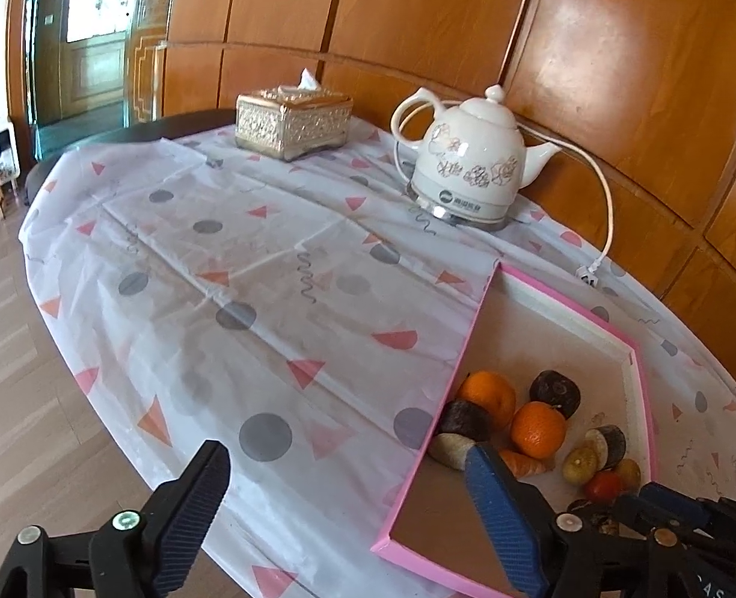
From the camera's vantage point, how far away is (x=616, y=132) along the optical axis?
16.67 inches

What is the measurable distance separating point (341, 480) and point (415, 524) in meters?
0.048

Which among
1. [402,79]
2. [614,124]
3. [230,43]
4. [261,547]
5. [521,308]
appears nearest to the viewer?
[261,547]

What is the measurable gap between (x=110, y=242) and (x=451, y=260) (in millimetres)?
355

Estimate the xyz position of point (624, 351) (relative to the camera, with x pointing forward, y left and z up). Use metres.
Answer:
(0.330, -0.281, -0.047)

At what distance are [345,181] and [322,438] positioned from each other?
374 mm

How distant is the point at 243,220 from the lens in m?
0.375

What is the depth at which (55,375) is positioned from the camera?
0.662 metres

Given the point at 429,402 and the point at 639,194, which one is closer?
the point at 429,402

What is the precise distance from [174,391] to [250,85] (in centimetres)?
87.2

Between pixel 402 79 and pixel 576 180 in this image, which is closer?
pixel 576 180

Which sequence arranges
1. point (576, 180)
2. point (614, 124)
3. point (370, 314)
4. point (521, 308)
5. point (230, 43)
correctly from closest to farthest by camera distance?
1. point (370, 314)
2. point (521, 308)
3. point (614, 124)
4. point (576, 180)
5. point (230, 43)

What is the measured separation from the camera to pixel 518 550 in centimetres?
6.5

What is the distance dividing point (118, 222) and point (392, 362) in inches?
12.68

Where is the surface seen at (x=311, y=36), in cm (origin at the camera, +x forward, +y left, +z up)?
(64.9, 11.1, 57.7)

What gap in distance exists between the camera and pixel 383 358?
0.869ft

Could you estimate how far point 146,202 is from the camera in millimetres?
369

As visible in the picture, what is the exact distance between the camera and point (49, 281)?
0.254 m

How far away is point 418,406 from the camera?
23.7 centimetres

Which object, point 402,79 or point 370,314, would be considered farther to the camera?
point 402,79

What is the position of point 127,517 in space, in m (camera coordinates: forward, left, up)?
(0.060, 0.055, -0.048)

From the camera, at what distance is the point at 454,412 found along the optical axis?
0.200 metres

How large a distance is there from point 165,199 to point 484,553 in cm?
46.0
